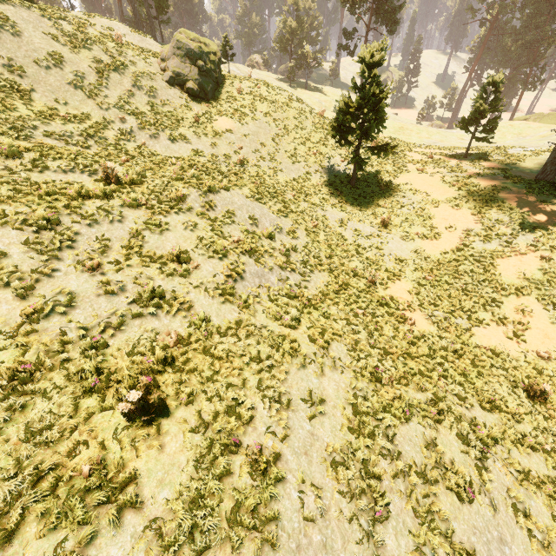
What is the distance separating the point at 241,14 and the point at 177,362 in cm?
10239

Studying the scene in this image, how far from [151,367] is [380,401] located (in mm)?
5865

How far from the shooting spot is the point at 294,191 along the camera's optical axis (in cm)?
1914

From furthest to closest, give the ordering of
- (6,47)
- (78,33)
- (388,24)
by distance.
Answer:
(388,24), (78,33), (6,47)

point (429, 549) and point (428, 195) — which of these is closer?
point (429, 549)

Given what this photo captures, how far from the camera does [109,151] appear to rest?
13586 mm

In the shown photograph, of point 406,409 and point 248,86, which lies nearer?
point 406,409

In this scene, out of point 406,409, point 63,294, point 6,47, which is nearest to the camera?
point 63,294

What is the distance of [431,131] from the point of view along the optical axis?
3916cm

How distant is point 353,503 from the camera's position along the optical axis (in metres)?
5.25

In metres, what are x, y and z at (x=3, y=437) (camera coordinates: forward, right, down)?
(4.21, -4.16, 2.41)

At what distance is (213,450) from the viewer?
15.9 ft

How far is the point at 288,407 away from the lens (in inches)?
242

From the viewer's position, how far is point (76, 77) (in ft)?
49.6

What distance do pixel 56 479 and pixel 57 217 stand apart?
6717 mm

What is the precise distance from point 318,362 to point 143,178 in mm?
9972

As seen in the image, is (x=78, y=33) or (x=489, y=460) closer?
(x=489, y=460)

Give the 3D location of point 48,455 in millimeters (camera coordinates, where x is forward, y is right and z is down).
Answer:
(4227, -3494, 2701)

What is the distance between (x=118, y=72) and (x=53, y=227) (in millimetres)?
14963

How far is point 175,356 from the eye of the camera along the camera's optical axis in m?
6.28

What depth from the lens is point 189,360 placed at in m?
6.34

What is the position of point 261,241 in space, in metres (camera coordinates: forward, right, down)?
(11.97, -0.73, -1.55)

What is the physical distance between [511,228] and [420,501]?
1628 centimetres
